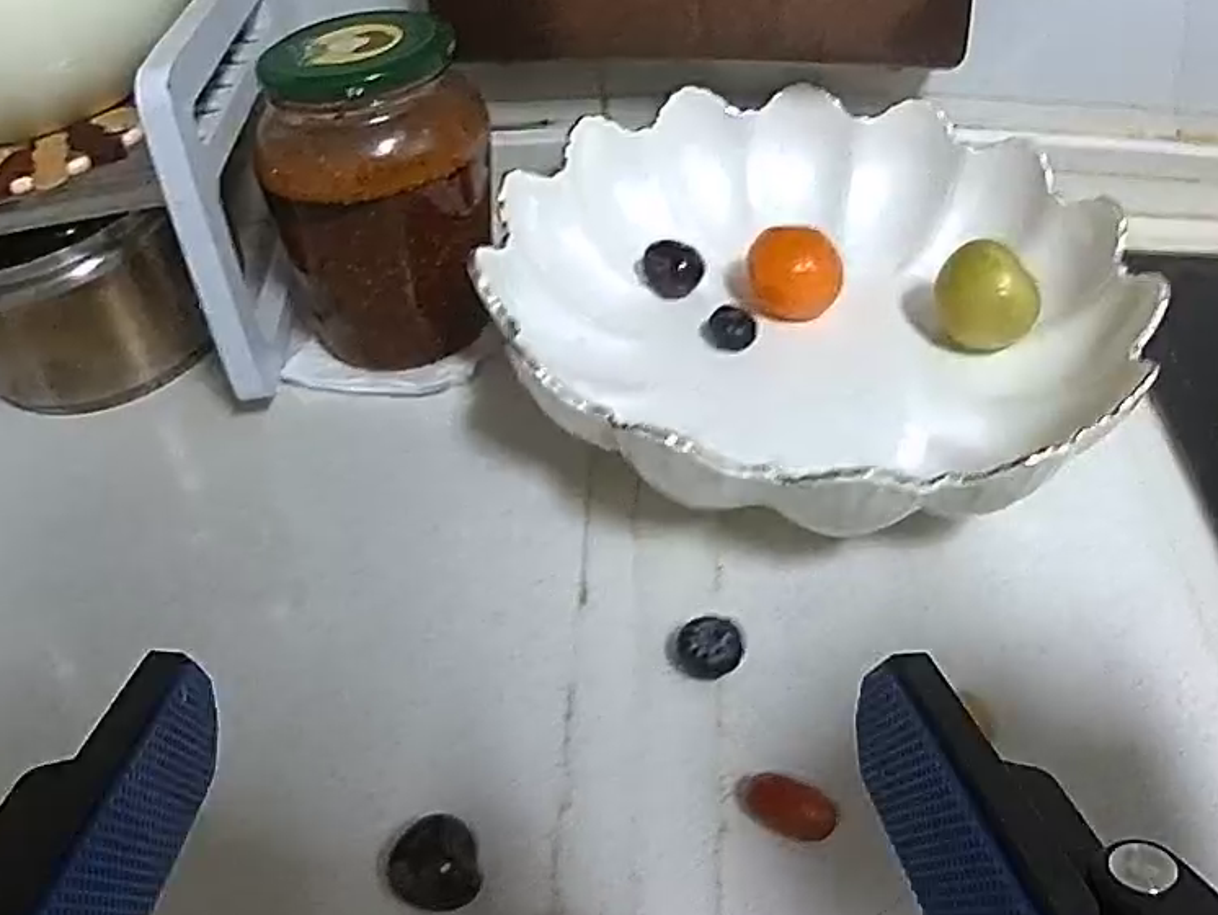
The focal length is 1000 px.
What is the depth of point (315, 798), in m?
0.299
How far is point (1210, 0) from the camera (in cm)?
42.7
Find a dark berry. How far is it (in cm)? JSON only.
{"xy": [433, 871], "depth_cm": 25.7}
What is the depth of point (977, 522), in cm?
35.6
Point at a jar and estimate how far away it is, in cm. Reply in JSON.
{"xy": [369, 141], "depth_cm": 38.1}
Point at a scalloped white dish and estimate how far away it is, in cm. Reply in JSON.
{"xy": [851, 420], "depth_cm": 39.4}
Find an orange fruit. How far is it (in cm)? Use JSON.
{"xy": [795, 273], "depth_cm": 42.8}
